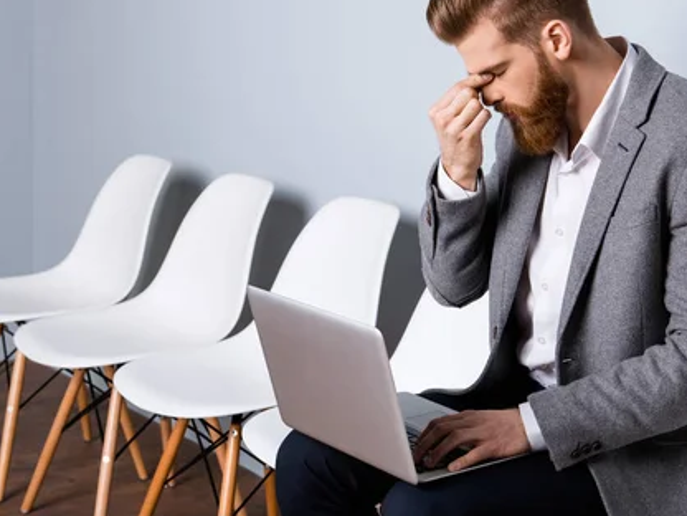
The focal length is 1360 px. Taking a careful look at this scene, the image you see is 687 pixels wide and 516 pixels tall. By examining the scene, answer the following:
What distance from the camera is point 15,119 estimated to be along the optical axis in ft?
15.0

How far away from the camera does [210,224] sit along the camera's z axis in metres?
3.23

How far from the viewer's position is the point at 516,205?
6.51 ft

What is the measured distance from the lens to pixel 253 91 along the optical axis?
3.45 meters

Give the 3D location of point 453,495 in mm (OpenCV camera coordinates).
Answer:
(139, 300, 1722)

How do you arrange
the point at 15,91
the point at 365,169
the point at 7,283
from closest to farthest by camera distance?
the point at 365,169 < the point at 7,283 < the point at 15,91

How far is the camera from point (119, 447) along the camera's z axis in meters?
3.70

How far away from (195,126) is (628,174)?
2119 millimetres

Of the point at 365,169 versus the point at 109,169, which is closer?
the point at 365,169

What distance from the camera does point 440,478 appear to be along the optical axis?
68.7 inches

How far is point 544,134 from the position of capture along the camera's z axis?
73.5 inches

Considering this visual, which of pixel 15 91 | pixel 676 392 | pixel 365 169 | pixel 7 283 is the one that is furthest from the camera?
pixel 15 91

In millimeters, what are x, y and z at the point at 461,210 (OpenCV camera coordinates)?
(171, -68, 1970)

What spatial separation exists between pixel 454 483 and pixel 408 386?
2.49 ft

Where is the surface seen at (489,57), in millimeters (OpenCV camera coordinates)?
(202, -277, 1871)

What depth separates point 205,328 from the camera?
3145 mm

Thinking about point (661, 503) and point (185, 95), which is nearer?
point (661, 503)

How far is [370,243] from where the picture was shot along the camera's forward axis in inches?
109

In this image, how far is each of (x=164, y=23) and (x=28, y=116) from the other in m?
0.97

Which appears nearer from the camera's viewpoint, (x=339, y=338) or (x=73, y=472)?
(x=339, y=338)

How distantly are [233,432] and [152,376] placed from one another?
218 mm

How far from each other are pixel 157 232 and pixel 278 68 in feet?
2.92

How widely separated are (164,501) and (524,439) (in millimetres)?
1688
